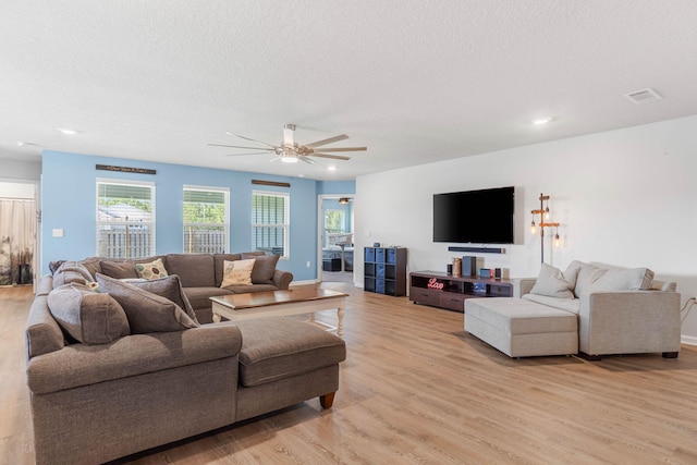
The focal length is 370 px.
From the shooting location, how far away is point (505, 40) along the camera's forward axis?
7.97ft

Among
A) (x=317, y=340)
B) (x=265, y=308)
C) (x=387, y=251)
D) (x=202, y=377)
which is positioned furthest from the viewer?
(x=387, y=251)

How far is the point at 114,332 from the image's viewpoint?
1872 millimetres

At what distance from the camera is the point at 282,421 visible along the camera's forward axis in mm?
2367

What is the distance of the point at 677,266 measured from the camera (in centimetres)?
406

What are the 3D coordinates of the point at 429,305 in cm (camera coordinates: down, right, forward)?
(120, 133, 611)

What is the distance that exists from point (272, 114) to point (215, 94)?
0.69 m

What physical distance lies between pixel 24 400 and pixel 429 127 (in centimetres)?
444

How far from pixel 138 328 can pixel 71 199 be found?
17.3 ft

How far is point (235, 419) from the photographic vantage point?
2.17m

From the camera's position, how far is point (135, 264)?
496 cm

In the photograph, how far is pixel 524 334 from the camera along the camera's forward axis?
3.47 meters

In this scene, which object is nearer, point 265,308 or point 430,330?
point 265,308

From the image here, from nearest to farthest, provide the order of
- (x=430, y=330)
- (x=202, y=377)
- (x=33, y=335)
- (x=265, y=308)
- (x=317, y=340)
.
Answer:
(x=33, y=335), (x=202, y=377), (x=317, y=340), (x=265, y=308), (x=430, y=330)

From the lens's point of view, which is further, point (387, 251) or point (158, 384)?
point (387, 251)

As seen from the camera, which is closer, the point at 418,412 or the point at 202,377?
the point at 202,377

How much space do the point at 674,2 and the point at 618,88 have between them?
1.30 meters

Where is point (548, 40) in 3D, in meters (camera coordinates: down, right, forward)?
(-1.25, 1.30, 2.43)

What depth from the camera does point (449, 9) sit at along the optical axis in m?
2.09

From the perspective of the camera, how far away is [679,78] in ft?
9.90

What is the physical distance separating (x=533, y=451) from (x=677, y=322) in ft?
8.29

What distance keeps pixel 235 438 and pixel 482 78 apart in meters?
3.12

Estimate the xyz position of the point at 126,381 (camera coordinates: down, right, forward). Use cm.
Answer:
(74, -109, 184)
